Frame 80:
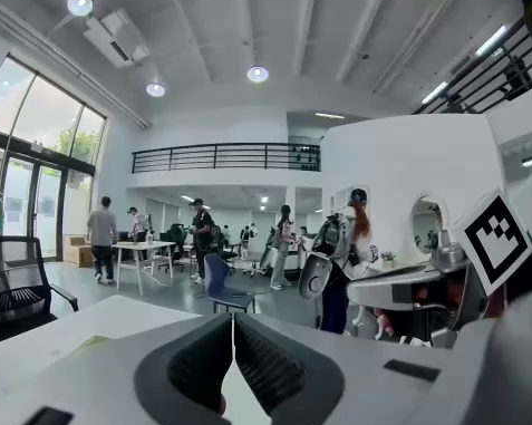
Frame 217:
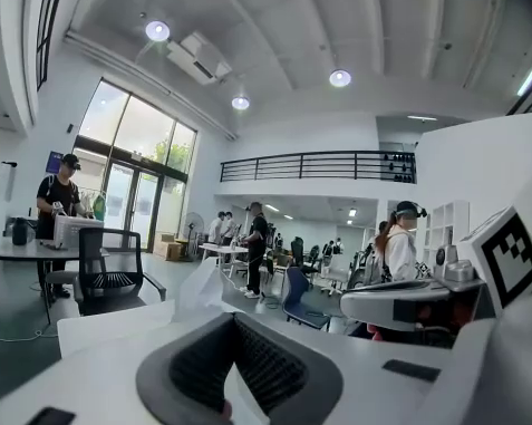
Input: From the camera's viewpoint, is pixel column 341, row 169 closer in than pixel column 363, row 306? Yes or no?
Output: no
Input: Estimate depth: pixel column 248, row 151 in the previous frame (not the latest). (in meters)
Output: ~5.34 metres
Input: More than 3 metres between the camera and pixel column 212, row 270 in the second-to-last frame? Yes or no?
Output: no
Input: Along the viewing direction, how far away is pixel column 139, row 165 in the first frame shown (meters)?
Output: ~5.17 metres
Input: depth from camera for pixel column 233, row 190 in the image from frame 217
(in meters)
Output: ~6.37 metres
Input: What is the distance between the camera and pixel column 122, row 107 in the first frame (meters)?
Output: ~4.08 metres
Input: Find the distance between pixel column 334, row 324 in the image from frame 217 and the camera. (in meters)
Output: ~2.28 metres
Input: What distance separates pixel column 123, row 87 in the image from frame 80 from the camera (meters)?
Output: ~3.80 metres
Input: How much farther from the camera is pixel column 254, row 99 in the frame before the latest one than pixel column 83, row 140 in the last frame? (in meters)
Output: 2.89 metres
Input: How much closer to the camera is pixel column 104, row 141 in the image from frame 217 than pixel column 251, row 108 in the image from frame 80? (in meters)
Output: 2.42 metres
